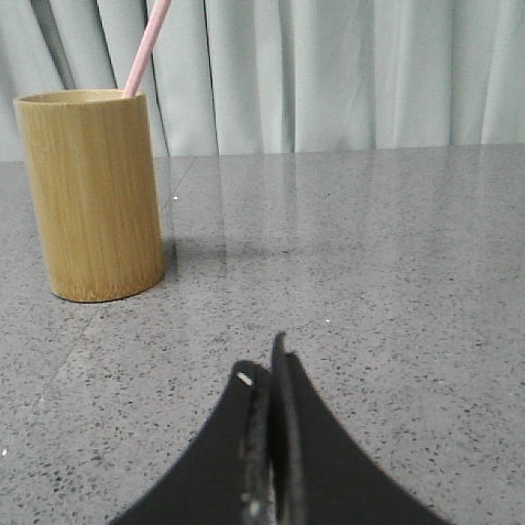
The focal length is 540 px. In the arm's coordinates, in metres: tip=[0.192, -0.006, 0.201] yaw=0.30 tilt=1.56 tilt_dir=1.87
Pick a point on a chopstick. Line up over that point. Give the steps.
Chopstick: pixel (148, 46)
Where the gripper would land: (271, 400)
Error right in the image ≈ -0.063 m
Error up in the image ≈ 0.249 m
Image right, in the arm's axes = (cos(yaw), sin(yaw)) = (cos(0.30), sin(0.30)) = (0.955, 0.296)
Image up, in the arm's axes = (-sin(yaw), cos(yaw)) = (-0.296, 0.955)
Move = error right × image right + error up × image up = -0.063 × (0.955, 0.296) + 0.249 × (-0.296, 0.955) = (-0.134, 0.219) m
Goal = tip + move = (0.192, -0.006) + (-0.134, 0.219) = (0.058, 0.213) m
Distance to move = √((-0.134)² + 0.219²) = 0.257 m
Lined up to begin with (within 0.02 m)? 0.257 ≥ 0.02, so no
